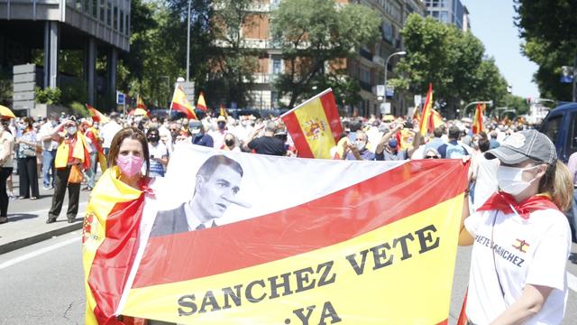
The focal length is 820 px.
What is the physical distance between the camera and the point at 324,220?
4676 millimetres

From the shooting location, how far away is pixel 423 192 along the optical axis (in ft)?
14.8

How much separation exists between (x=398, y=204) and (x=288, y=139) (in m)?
14.7

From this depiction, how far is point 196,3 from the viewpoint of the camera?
61344 mm

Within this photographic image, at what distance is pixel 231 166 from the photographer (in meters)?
4.89

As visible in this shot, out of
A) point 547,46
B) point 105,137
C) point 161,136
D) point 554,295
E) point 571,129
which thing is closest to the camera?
point 554,295

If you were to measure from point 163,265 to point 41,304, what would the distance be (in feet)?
10.1

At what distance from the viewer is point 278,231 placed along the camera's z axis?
4.69 meters

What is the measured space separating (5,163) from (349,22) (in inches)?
2019

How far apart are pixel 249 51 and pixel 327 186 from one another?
59441 mm

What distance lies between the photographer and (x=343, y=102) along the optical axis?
6925 centimetres

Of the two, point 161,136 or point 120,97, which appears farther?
point 120,97

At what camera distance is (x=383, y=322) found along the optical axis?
430 centimetres

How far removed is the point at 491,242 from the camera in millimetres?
3303

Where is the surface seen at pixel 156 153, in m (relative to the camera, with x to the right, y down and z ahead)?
(-2.12, -0.15, 13.14)

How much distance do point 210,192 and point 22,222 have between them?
9.00 metres

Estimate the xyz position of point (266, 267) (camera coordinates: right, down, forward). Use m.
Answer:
(-0.12, 0.59, 4.57)

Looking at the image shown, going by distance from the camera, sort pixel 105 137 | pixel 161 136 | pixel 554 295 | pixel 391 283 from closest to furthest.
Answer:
pixel 554 295 → pixel 391 283 → pixel 161 136 → pixel 105 137

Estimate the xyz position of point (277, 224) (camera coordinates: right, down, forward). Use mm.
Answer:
(-65, 355, 4707)

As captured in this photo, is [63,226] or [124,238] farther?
[63,226]

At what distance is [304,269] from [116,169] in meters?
1.20

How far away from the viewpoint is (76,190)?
42.5ft

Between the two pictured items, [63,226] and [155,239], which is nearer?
[155,239]
